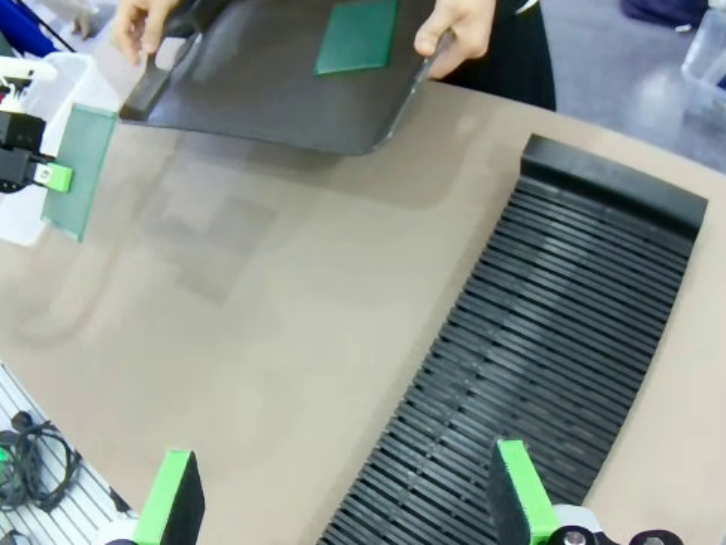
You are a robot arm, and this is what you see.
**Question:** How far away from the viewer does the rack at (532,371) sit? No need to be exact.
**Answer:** Roughly 43 cm.

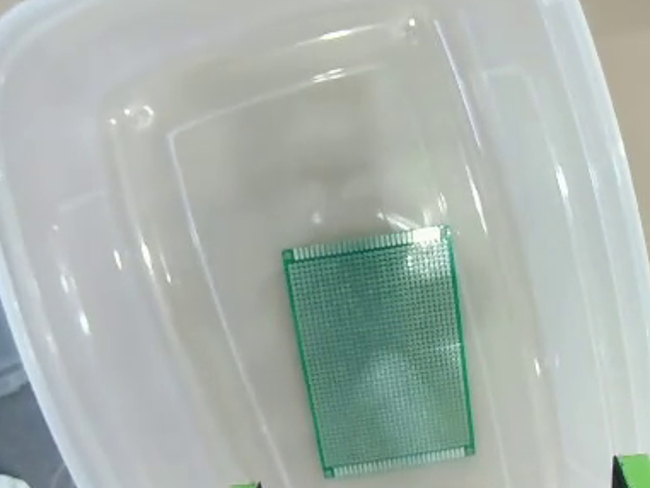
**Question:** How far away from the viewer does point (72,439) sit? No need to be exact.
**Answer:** Roughly 20 cm.

